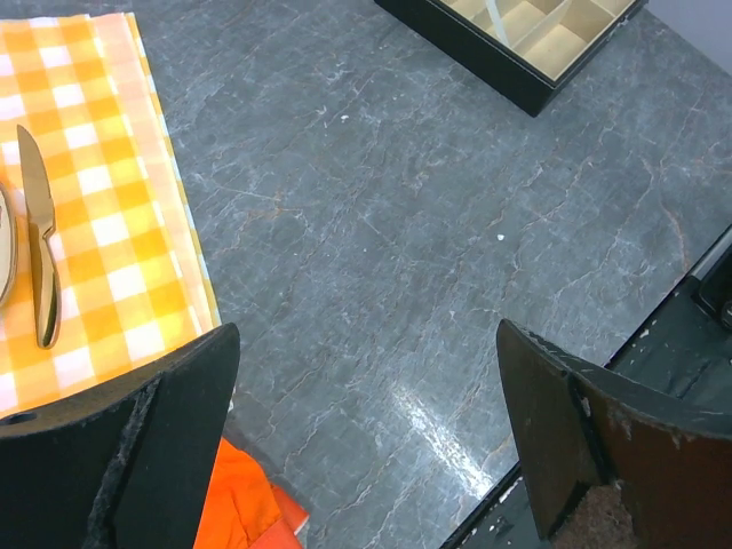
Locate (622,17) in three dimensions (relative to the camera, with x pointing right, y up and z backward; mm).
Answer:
(306, 316, -541)

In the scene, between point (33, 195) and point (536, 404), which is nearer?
point (536, 404)

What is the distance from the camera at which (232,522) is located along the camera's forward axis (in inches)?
10.66

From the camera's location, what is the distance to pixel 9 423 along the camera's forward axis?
7.0cm

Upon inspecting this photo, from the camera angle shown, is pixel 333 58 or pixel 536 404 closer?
pixel 536 404

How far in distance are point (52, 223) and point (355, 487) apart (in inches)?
12.84

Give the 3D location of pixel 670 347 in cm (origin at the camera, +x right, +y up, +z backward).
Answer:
(28.2, -6.7, -41.9)

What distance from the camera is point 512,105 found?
51.5 cm

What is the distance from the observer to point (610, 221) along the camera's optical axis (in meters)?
0.470

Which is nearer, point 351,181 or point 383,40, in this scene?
point 351,181

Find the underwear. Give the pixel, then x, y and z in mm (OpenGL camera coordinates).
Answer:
[243,506], at (-81, -144, -278)

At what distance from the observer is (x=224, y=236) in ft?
1.294

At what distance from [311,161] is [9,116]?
10.83 inches

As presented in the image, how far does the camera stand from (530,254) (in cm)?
43.7

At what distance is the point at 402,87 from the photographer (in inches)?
19.65

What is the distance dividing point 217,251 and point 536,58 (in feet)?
1.464

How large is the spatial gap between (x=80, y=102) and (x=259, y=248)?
0.750 feet

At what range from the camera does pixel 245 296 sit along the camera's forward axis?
37.6 centimetres
